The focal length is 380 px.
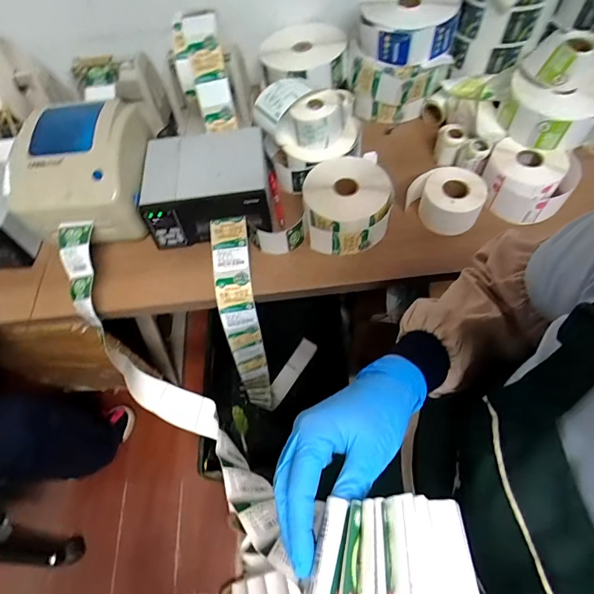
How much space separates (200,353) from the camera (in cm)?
154.5

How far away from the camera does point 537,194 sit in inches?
25.71

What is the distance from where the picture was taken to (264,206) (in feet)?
2.240

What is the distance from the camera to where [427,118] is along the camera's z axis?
0.809 m

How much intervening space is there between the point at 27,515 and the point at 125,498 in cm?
28.0

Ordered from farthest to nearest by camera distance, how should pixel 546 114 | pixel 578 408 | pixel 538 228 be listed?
pixel 538 228
pixel 546 114
pixel 578 408

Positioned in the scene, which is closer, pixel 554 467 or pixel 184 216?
pixel 554 467

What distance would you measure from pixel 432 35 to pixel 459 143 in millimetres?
183

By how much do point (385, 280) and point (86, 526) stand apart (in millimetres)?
1312

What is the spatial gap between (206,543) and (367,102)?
1.451 metres

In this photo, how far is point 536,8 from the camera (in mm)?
628

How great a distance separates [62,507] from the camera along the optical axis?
49.02 inches

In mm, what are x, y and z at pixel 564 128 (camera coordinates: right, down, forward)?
(435, -275, 626)

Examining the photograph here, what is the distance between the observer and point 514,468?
0.262 m

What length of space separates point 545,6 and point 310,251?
0.559 metres

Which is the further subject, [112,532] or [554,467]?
[112,532]

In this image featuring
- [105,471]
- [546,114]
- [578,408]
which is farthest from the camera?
[105,471]

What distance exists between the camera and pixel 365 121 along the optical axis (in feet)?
2.698

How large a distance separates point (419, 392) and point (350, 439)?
0.083 m

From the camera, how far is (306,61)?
2.567ft

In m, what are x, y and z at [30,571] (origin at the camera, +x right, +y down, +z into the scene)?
(-0.845, 0.870, 1.218)

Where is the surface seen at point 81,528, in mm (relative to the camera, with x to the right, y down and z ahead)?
(-708, 762, 1265)
